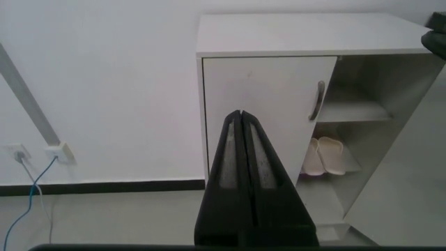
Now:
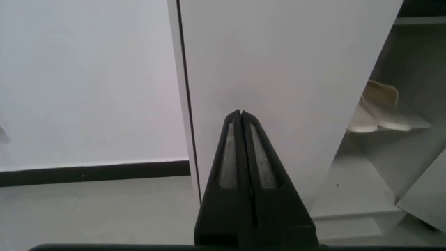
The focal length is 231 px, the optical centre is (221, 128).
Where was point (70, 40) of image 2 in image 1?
[129, 106]
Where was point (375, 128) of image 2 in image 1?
[323, 172]
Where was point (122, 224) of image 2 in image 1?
[154, 225]
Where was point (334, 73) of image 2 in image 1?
[287, 155]
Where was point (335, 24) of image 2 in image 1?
[285, 137]
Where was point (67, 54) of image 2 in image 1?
[126, 113]
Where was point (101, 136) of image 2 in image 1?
[140, 162]
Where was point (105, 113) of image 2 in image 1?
[145, 148]
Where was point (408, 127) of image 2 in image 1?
[343, 172]
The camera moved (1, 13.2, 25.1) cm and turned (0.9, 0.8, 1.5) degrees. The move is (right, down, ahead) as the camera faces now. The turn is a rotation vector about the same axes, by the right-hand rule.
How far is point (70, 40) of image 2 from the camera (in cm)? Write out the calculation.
In image 1: (129, 106)
Lens distortion: small
With the camera's turn undone = (129, 106) rotated by (-0.9, -0.8, -1.5) degrees = (125, 112)
Parallax in y = 112 − 40 = 72 px
Pixels from centre = 112 − 128 = -16 px
Depth = (focal length × move down − pixels from centre × move ahead) / parallax = (231 × 13.2 − (-16) × 25.1) / 72 = (3049.2 − (-401.6)) / 72 = 3450.8 / 72 = 47.9 cm
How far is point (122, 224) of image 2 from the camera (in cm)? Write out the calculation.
In image 1: (154, 225)
Lens distortion: small
With the camera's turn undone = (154, 225) rotated by (-0.9, -0.8, -1.5) degrees = (153, 231)
Parallax in x = 153 − 122 = 31 px
Pixels from centre = 153 − 221 = -68 px
Depth = (focal length × move right − pixels from centre × move ahead) / parallax = (231 × 1 − (-68) × 25.1) / 31 = (231 − (-1706.8)) / 31 = 1937.8 / 31 = 62.5 cm
